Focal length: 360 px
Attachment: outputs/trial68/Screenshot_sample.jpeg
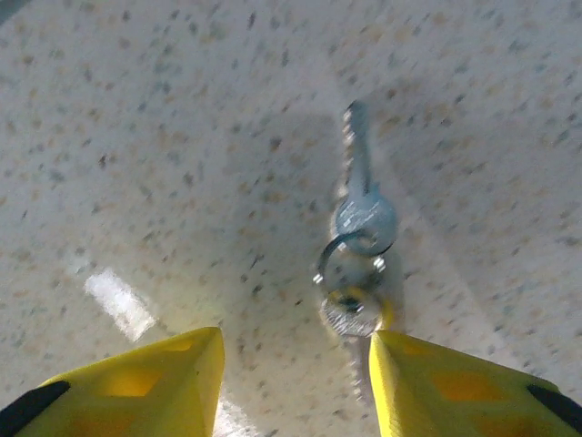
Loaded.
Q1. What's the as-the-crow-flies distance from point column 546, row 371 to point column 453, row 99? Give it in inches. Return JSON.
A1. {"answer_in": 3.4}

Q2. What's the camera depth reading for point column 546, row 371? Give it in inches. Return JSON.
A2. {"answer_in": 4.2}

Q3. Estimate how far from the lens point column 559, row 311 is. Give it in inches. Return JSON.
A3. {"answer_in": 4.0}

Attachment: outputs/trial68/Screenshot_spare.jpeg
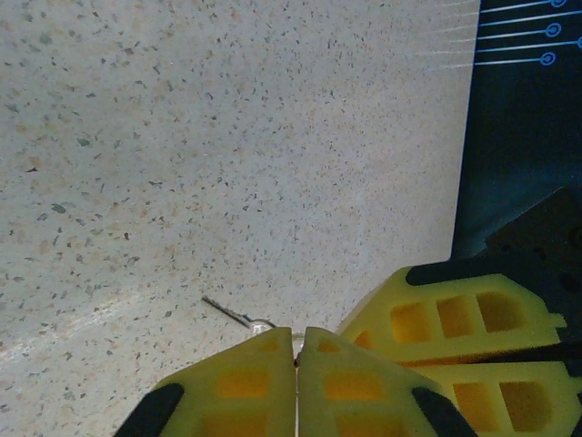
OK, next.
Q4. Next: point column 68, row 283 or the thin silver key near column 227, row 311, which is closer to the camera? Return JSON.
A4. {"answer": "point column 68, row 283"}

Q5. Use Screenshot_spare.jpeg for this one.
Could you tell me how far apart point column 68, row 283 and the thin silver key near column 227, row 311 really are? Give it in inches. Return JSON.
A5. {"answer_in": 3.7}

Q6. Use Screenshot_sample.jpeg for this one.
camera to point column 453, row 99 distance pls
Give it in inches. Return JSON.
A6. {"answer_in": 3.6}

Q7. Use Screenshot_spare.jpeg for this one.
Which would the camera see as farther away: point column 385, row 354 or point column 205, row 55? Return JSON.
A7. {"answer": "point column 205, row 55"}

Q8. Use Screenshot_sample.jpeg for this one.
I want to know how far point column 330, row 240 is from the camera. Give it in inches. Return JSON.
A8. {"answer_in": 3.8}

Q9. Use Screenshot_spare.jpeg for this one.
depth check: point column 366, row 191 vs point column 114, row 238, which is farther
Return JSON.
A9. {"answer": "point column 366, row 191"}

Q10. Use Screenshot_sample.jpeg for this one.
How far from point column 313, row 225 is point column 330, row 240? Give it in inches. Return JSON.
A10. {"answer_in": 0.2}

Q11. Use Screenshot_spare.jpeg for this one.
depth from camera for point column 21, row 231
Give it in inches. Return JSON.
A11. {"answer_in": 4.8}

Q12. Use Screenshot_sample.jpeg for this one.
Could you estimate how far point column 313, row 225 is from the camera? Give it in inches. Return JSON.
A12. {"answer_in": 3.8}

